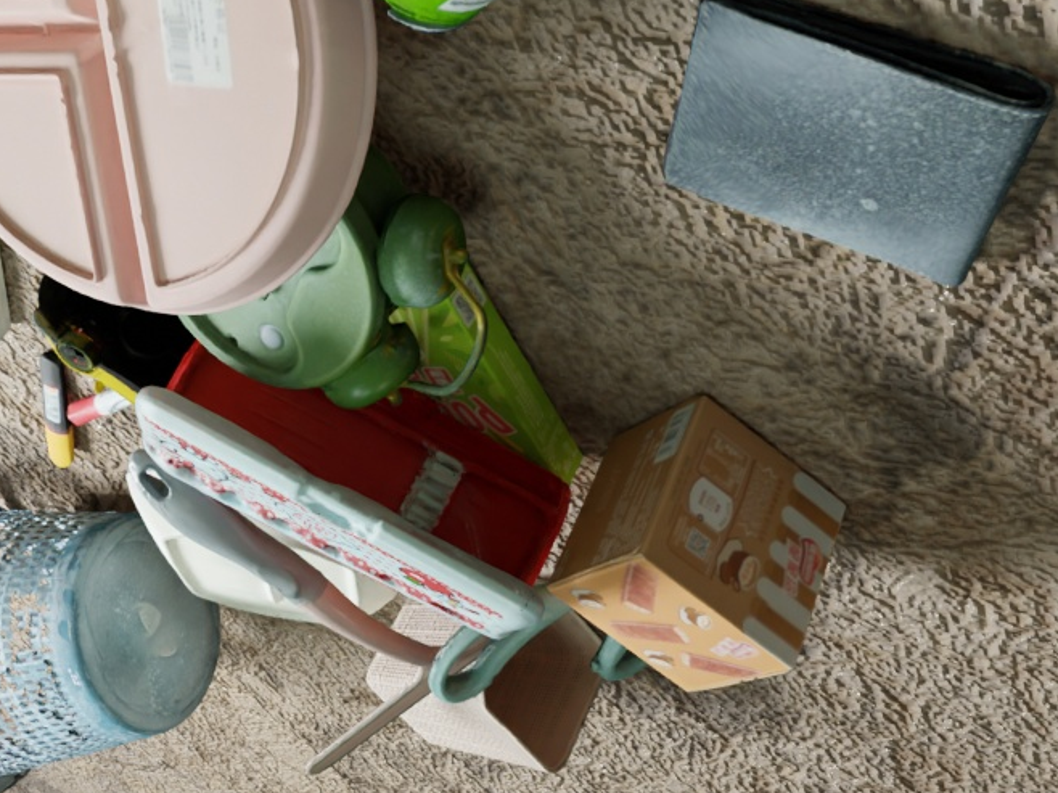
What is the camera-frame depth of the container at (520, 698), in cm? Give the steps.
Edge pixels: (366, 683), (601, 683)
True size parallel to the image plane ~ 14.5 cm
Apparent size = 601 - 366 = 235 px
Focal length ~ 1480 px
Depth = focal length * true size / apparent size = 1480 * 14.5 / 235 = 91.3 cm
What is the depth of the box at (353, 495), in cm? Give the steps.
Edge pixels: (134, 405), (540, 605)
True size parallel to the image plane ~ 20.8 cm
Apparent size = sqrt((540 - 134)**2 + (605 - 405)**2) = 453 px
Depth = focal length * true size / apparent size = 1480 * 20.8 / 453 = 68.0 cm
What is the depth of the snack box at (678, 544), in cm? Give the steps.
Edge pixels: (597, 472), (809, 625)
True size parallel to the image plane ~ 12.3 cm
Apparent size = sqrt((809 - 597)**2 + (625 - 472)**2) = 261 px
Depth = focal length * true size / apparent size = 1480 * 12.3 / 261 = 69.7 cm
